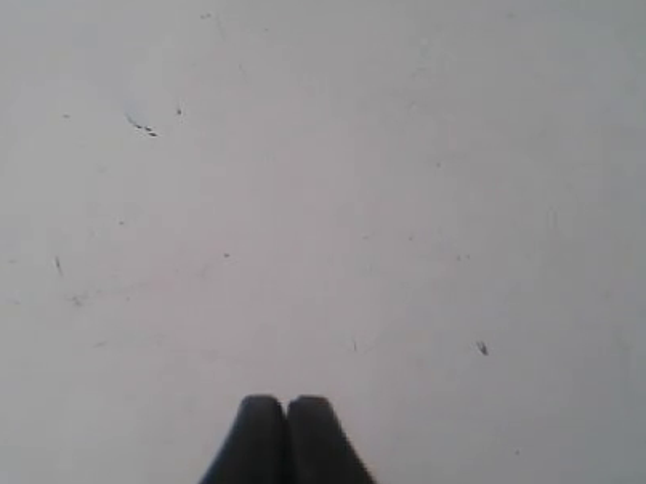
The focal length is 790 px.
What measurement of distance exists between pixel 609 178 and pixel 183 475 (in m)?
0.20

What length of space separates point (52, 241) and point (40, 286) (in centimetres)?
1.9

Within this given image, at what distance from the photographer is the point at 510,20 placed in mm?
370

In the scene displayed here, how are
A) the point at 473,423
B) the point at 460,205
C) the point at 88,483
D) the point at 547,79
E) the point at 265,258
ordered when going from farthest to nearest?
1. the point at 547,79
2. the point at 460,205
3. the point at 265,258
4. the point at 473,423
5. the point at 88,483

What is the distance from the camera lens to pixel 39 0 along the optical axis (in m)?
0.34

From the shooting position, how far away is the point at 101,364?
0.754 feet

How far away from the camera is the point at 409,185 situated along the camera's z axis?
0.29 metres

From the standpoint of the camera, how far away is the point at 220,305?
9.79 inches

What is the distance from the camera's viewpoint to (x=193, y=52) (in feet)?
1.09

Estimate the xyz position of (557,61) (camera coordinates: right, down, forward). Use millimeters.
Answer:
(102, -79, 354)

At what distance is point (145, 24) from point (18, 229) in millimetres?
123

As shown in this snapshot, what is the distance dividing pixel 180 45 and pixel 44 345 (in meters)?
0.15

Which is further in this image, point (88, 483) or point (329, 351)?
point (329, 351)

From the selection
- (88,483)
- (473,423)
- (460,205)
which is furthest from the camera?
(460,205)

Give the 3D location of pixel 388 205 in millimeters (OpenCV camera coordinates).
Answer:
(24, -13, 286)

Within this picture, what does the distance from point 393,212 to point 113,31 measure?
0.487 ft

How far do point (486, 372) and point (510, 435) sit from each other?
0.068 feet

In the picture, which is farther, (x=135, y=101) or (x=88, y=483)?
(x=135, y=101)

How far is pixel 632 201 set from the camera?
30.3 cm

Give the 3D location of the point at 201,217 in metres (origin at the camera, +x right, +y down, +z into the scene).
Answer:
(-0.042, -0.009, 0.272)

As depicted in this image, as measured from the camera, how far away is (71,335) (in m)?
0.23

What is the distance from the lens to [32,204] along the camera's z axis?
267 mm

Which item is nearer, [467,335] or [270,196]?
[467,335]
